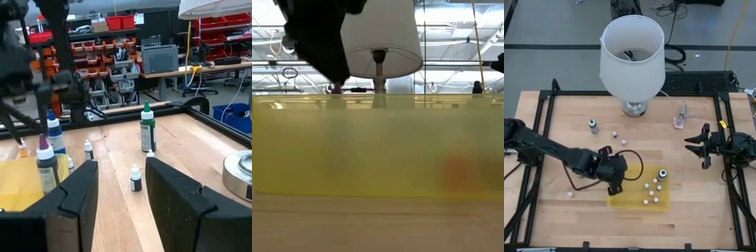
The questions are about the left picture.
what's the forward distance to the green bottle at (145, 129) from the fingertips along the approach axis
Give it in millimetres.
383 millimetres
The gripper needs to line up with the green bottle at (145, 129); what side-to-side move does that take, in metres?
0.091 metres right
